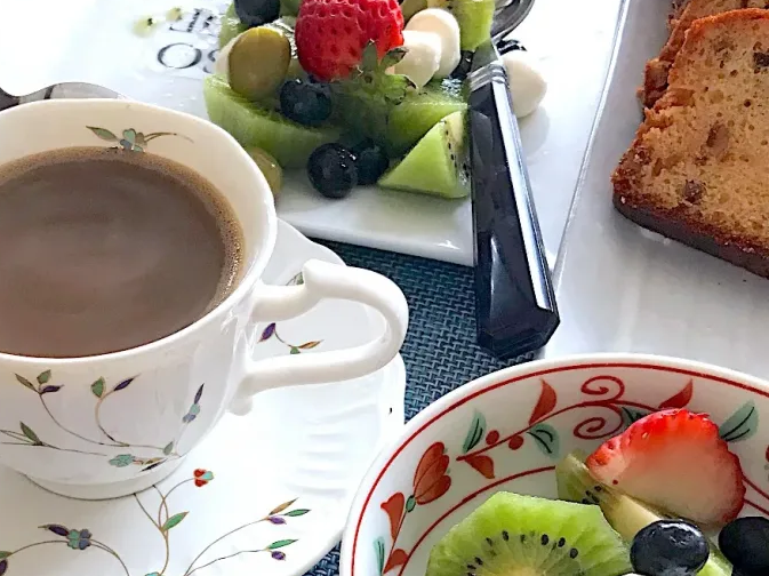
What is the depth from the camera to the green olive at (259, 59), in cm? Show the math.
Opposite edges: (261, 26), (261, 104)
Real size across the line of sight ≈ 2.6 cm
Apparent size = 104 - 26 = 78 px
Focal length ≈ 1220 px
Depth = focal length · real size / apparent size = 1220 · 2.6 / 78 = 40.7 cm
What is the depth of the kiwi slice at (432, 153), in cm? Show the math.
Opposite edges: (378, 184), (469, 184)
Real size across the line of sight ≈ 2.9 cm
Apparent size = 469 - 378 = 91 px
Depth = focal length · real size / apparent size = 1220 · 2.9 / 91 = 38.9 cm
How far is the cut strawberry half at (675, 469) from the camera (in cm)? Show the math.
Opposite edges: (599, 446), (738, 514)
Real size across the line of sight ≈ 3.4 cm
Apparent size = √((738 - 599)² + (514 - 446)²) = 155 px
Depth = focal length · real size / apparent size = 1220 · 3.4 / 155 = 26.8 cm
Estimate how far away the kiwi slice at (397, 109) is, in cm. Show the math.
Opposite edges: (331, 86), (462, 111)
Real size across the line of sight ≈ 4.4 cm
Apparent size = √((462 - 331)² + (111 - 86)²) = 133 px
Depth = focal length · real size / apparent size = 1220 · 4.4 / 133 = 40.4 cm
